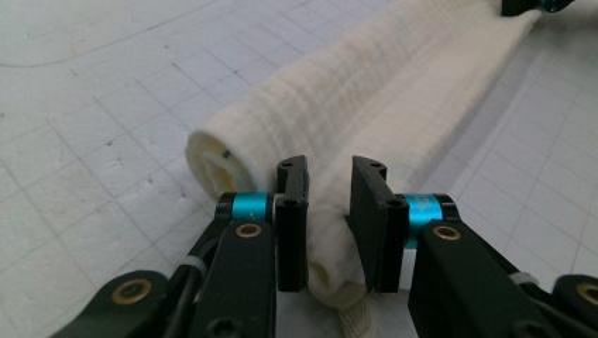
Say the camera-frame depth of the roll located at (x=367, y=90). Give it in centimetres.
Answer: Close to 14.9 cm.
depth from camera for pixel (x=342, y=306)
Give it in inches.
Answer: Pixel (x=342, y=306) sits about 3.5 in away.
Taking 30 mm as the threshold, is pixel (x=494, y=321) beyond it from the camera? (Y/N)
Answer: Y
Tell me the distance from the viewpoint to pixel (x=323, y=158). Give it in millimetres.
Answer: 115 mm.
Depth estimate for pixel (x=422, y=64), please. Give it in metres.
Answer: 0.175 m or so.
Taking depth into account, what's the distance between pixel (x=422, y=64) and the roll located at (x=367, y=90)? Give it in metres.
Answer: Roughly 0.051 m in a straight line.
